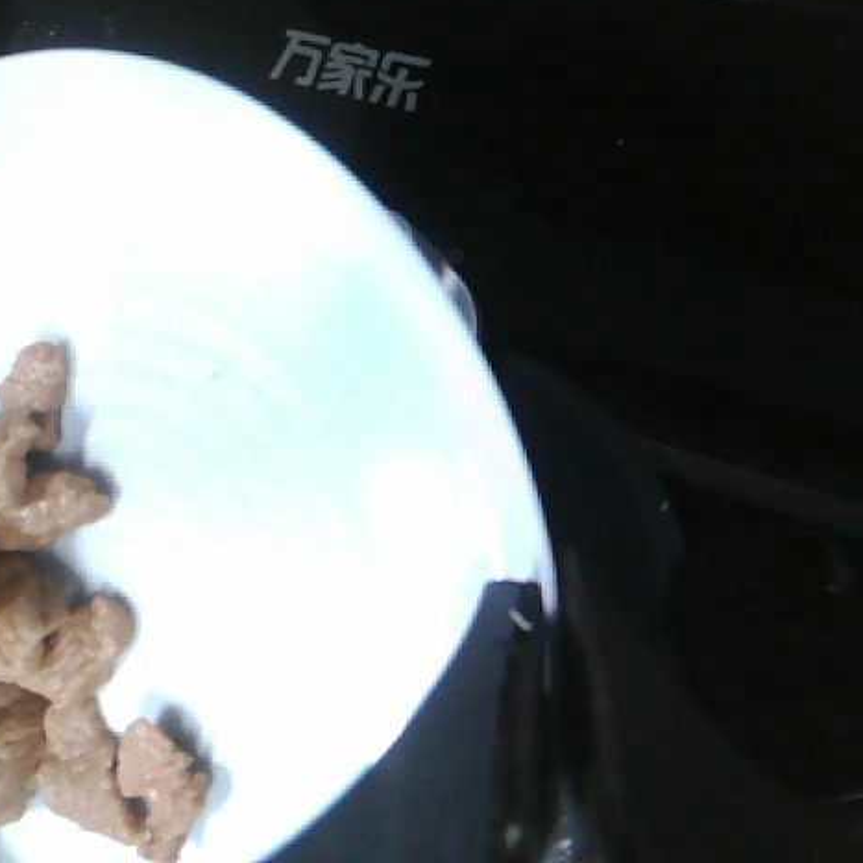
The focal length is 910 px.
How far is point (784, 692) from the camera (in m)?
0.192
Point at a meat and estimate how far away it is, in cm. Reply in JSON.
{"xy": [158, 775], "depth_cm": 15.8}
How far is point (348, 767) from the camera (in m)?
0.147
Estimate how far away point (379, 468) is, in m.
0.143
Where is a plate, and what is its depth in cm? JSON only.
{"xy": [289, 409], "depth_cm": 15.2}
